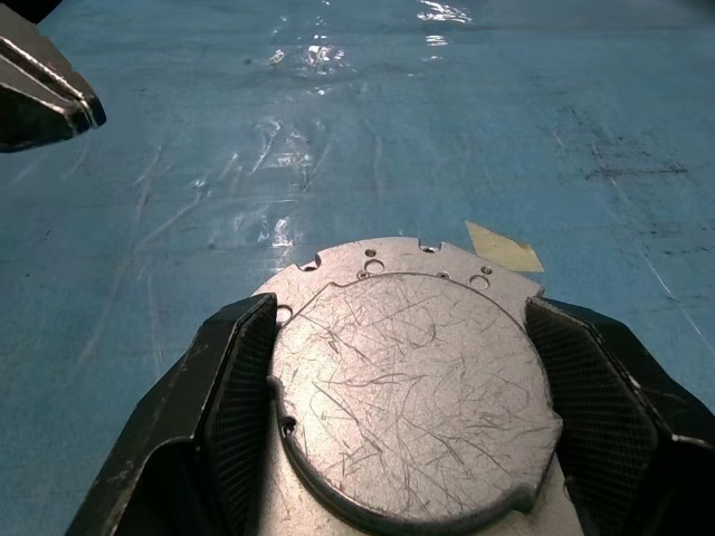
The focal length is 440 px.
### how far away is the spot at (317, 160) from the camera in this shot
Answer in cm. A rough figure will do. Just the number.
22

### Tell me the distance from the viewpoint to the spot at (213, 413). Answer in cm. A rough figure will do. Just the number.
6

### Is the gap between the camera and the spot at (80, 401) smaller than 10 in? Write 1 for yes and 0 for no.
1

